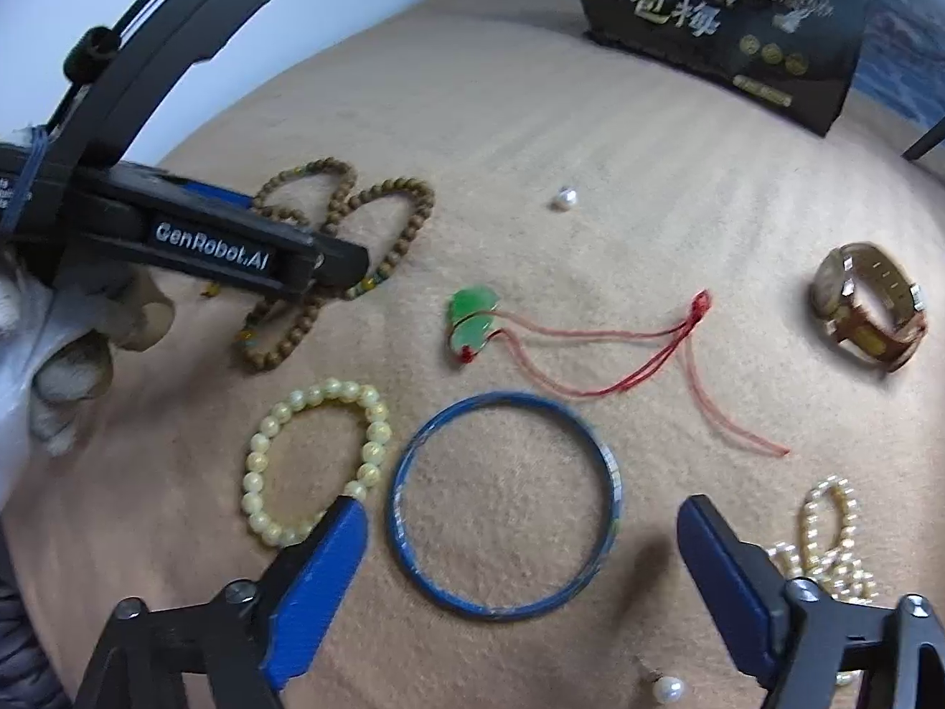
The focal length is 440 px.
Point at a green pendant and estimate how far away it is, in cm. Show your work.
Position in the image: (468, 338)
Edges: (448, 318), (492, 327)
Apparent size = √((492 − 448)² + (327 − 318)²) = 45 px
True size ≈ 1.7 cm
Distance from the camera = focal length × true size / apparent size = 440 × 1.7 / 45 = 16.6 cm
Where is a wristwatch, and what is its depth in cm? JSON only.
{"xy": [839, 276], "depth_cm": 14.3}
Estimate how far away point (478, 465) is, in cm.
13.5
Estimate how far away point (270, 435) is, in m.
0.143
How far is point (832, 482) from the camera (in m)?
0.122
